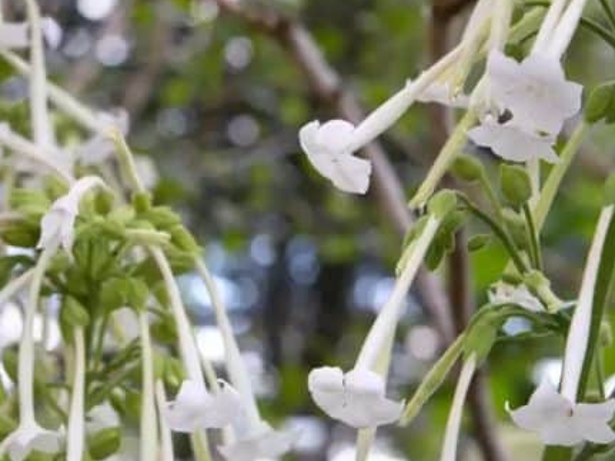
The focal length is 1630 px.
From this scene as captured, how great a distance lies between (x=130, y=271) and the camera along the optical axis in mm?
404

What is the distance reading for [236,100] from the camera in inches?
60.3

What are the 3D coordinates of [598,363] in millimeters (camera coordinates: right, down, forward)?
(61, 28, 345)

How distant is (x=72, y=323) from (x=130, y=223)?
29 mm

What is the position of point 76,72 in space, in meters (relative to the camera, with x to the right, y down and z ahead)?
(-0.19, -0.13, 1.30)

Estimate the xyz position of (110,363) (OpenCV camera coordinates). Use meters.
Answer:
(-0.05, 0.03, 0.42)

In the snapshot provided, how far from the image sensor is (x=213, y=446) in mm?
498

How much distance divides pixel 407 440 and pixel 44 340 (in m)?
1.12

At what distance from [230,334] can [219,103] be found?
1.09 m

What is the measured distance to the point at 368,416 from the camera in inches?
12.0

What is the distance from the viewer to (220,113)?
1.60m

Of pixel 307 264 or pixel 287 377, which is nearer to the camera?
pixel 287 377

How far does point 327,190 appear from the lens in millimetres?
1562

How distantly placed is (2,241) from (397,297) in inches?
5.2

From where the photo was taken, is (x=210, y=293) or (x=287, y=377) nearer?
(x=210, y=293)

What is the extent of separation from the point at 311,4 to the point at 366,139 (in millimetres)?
1352

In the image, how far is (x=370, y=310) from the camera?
1699mm

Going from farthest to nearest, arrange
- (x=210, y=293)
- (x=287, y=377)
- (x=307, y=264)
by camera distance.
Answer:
(x=307, y=264)
(x=287, y=377)
(x=210, y=293)

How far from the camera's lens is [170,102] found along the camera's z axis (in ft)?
4.46

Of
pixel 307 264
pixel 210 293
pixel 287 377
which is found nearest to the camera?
pixel 210 293

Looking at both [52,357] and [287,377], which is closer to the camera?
[52,357]

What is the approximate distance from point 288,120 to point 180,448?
79 cm

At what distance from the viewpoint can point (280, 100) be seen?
4.75 feet
